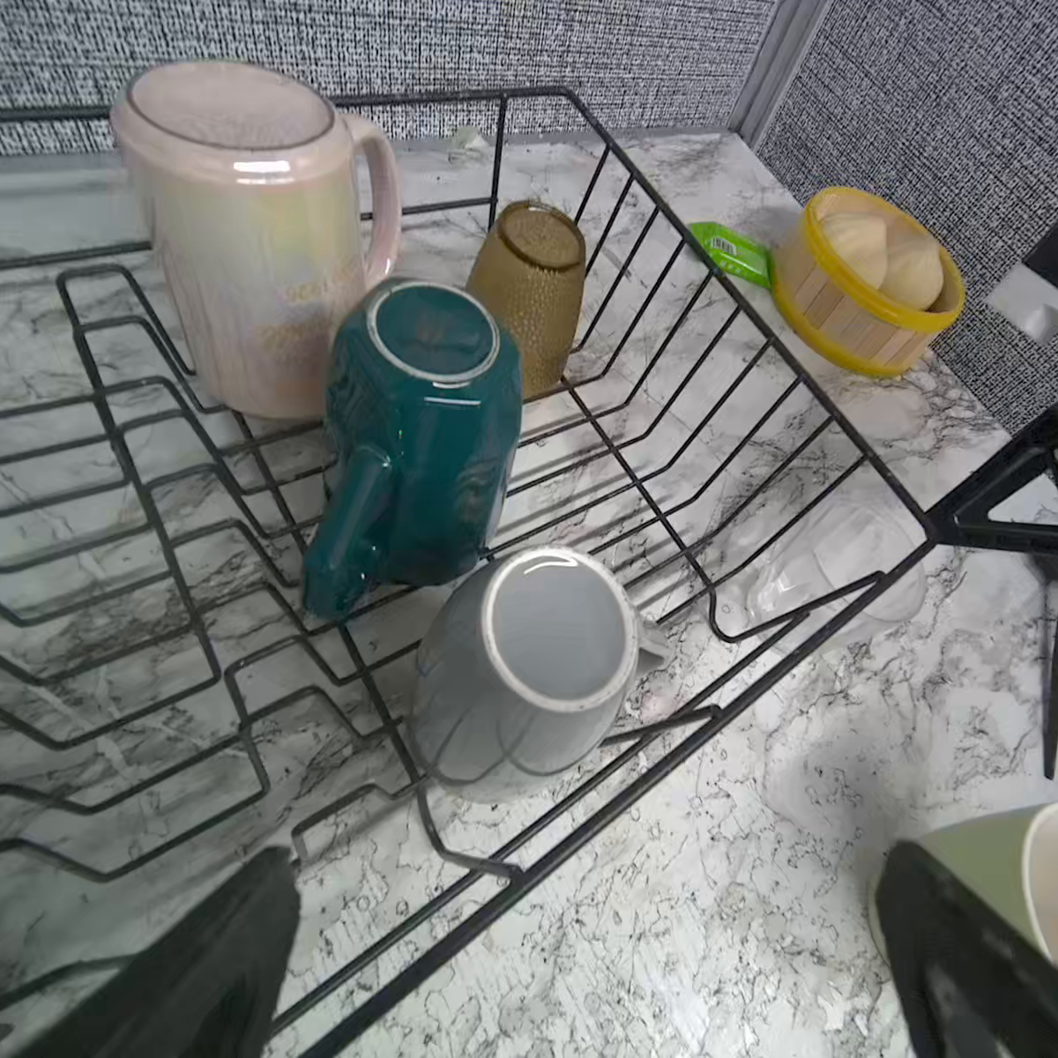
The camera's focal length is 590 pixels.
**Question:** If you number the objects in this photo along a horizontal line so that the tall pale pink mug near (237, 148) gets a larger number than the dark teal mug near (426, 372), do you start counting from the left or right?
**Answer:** right

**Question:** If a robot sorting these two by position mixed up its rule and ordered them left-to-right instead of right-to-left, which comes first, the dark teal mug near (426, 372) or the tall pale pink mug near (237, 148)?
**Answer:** the tall pale pink mug

